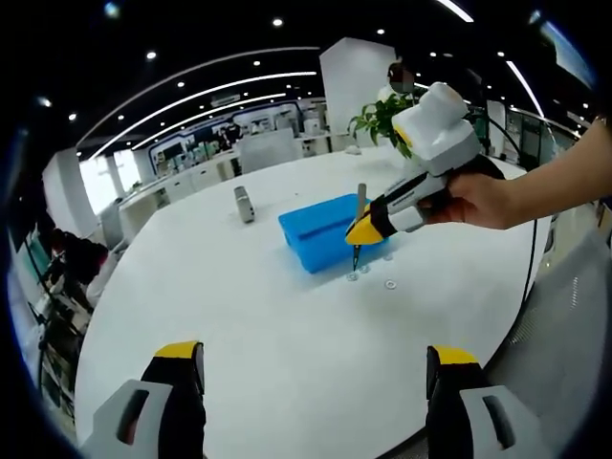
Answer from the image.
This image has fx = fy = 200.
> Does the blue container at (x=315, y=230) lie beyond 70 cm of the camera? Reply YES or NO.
NO
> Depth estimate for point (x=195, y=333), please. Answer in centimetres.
22.8
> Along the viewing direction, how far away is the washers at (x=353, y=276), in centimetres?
28.4
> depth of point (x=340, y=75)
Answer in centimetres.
240.2
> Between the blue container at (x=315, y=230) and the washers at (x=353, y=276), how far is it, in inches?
5.5
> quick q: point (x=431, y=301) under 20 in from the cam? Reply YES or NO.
YES
